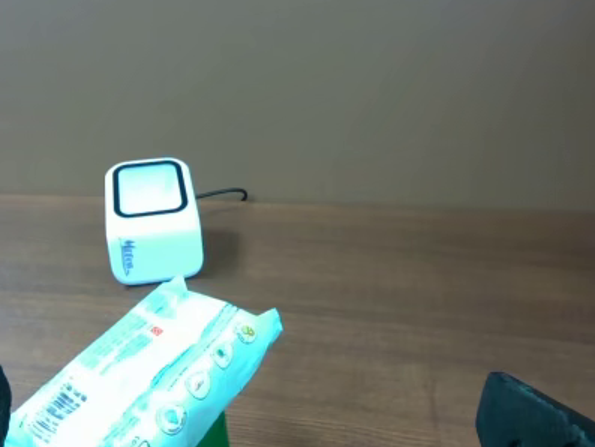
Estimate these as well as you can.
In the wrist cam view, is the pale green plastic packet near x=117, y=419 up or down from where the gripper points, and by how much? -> Down 7.6 centimeters.
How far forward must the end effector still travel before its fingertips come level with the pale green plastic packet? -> 6.4 centimeters.
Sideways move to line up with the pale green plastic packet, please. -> Left 4.9 centimeters.
